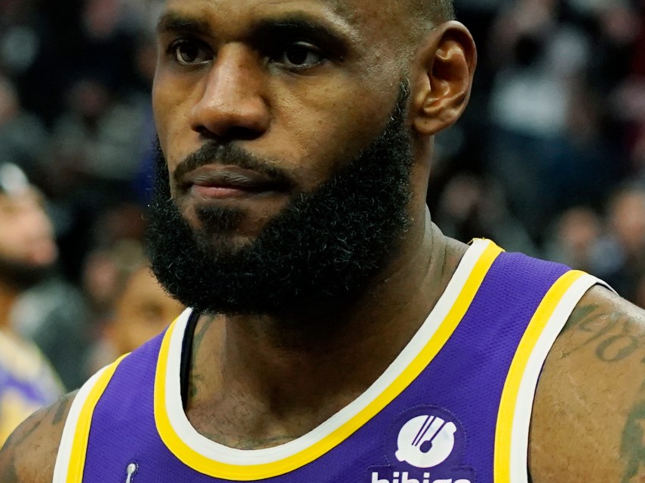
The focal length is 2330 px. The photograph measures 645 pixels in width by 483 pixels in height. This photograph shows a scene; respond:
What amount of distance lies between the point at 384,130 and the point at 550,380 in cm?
39

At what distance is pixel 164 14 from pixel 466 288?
1.69 feet

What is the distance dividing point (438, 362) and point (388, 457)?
150 millimetres

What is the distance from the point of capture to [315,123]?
9.40 feet

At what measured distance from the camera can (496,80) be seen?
15460 mm

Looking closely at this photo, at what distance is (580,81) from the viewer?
49.8 ft

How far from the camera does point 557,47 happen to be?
598 inches

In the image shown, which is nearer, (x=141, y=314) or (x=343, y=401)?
(x=343, y=401)

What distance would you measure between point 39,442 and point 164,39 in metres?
0.57

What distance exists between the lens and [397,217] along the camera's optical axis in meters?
2.93

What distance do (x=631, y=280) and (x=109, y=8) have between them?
4979 mm

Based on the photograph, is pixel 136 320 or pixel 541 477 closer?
pixel 541 477

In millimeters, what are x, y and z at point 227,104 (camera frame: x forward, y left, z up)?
(2838, 115, 166)

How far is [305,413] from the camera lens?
291cm

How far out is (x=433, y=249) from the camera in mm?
3034

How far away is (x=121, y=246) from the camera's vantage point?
39.6 feet

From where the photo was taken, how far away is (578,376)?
2761 mm

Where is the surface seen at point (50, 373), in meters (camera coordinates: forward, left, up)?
(6.31, 0.73, -0.36)

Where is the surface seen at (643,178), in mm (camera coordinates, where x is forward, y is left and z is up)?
(14263, -1974, 391)

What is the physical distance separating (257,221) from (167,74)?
0.81ft
